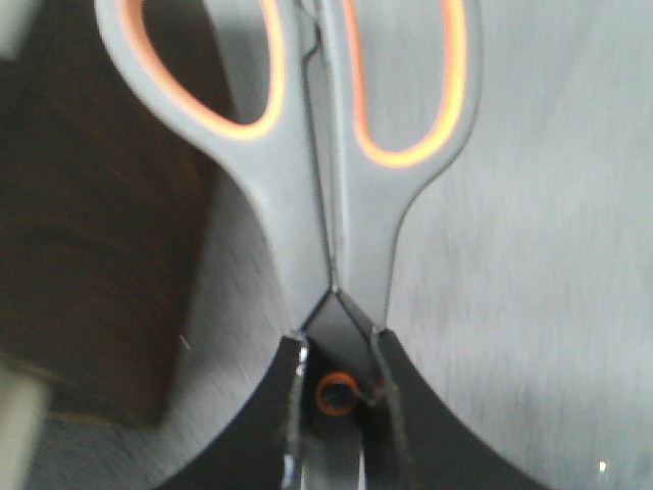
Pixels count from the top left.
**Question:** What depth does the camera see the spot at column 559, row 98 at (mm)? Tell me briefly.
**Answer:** Roughly 441 mm from the viewpoint.

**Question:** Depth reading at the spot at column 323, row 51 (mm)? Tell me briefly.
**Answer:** Somewhere near 109 mm.

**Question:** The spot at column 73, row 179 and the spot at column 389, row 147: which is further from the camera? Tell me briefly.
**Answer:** The spot at column 389, row 147, I'd say.

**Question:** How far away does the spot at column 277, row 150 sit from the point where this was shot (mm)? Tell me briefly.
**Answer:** Roughly 106 mm.

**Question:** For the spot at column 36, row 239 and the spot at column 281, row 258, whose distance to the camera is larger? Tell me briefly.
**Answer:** The spot at column 36, row 239 is more distant.

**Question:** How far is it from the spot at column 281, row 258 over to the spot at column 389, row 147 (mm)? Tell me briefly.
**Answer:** Approximately 331 mm.

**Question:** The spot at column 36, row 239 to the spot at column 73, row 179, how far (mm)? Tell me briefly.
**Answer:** Somewhere around 30 mm.

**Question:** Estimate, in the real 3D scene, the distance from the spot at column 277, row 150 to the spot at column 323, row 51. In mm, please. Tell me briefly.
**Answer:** Approximately 24 mm.

